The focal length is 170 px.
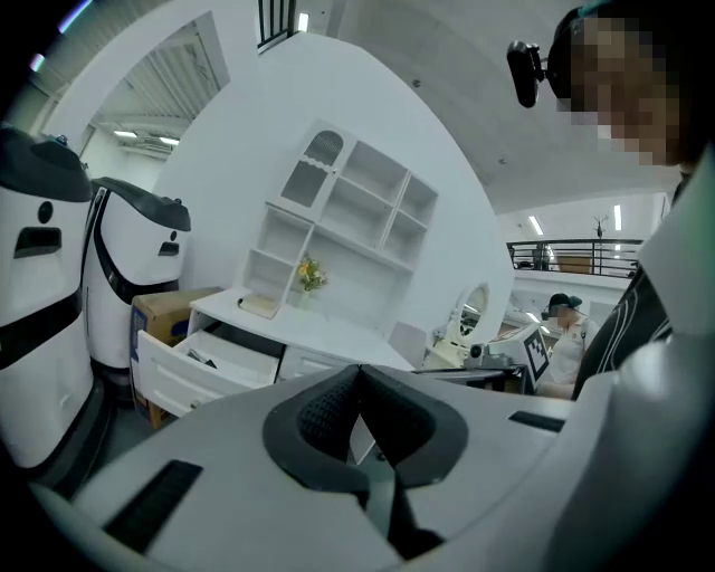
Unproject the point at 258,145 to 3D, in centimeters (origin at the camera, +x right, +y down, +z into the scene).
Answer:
(-75.9, -106.8, 96.5)

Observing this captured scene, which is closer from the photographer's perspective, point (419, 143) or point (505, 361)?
point (505, 361)

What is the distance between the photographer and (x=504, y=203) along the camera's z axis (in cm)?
397.6

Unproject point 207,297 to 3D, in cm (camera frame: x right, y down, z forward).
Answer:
(-63.5, 5.6, 57.4)

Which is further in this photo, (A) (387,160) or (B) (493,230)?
(B) (493,230)

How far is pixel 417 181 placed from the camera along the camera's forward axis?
1107 mm

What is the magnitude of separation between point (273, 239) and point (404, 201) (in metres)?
1.091

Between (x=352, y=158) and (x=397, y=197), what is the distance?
1.552 ft

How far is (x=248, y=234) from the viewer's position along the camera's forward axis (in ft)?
3.400

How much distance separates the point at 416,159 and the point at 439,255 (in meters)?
0.955

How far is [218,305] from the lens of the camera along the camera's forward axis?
1.853 ft

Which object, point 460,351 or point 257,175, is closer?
point 257,175

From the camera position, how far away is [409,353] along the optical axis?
137.8cm

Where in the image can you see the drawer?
(189,375)

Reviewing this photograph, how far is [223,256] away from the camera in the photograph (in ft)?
3.282

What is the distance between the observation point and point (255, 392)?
6.7 centimetres

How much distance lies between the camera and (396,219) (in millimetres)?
1196

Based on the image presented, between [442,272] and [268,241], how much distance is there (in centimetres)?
151.7
